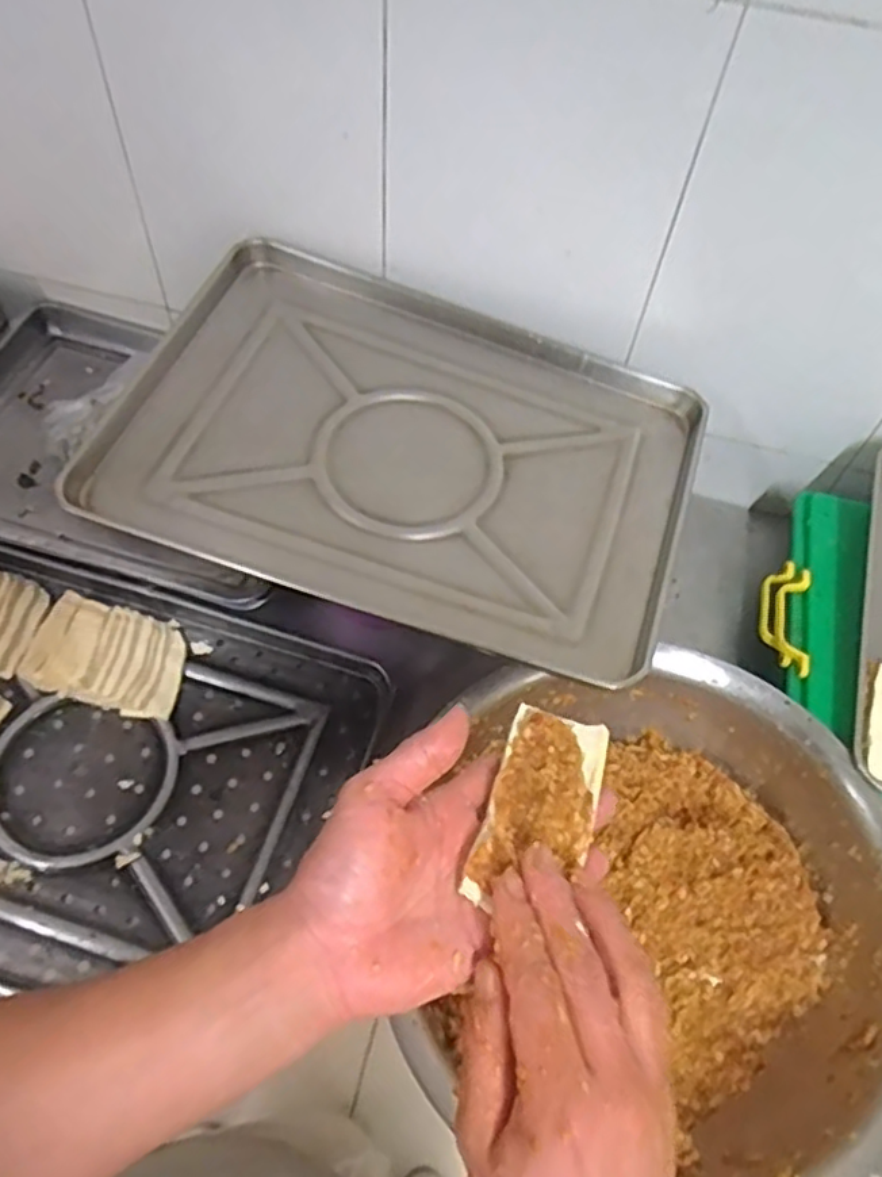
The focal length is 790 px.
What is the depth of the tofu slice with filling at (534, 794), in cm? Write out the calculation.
Endpoints: (550, 713), (484, 909)
True size ≈ 11.0 cm
Apparent size = sqrt((550 - 484)^2 + (909 - 713)^2) = 207 px
Depth = focal length * true size / apparent size = 790 * 11.0 / 207 = 42.0 cm
